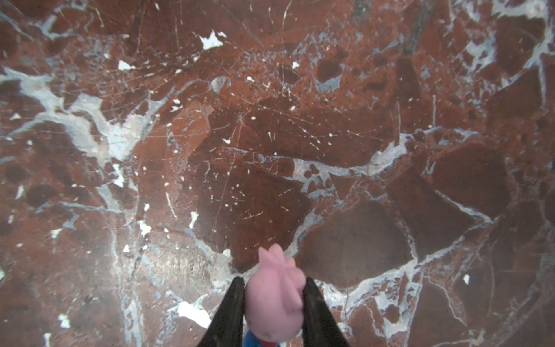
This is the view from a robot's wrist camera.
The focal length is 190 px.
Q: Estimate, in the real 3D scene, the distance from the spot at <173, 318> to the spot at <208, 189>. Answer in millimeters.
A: Around 79 millimeters, point to point.
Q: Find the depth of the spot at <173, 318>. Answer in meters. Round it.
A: 0.12 meters.
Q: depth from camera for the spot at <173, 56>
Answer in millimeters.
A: Maybe 113 millimeters.
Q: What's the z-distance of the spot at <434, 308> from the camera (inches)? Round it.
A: It's about 6 inches away.
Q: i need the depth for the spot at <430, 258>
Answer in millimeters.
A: It's 146 millimeters away.
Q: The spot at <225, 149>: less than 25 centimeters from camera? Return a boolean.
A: True
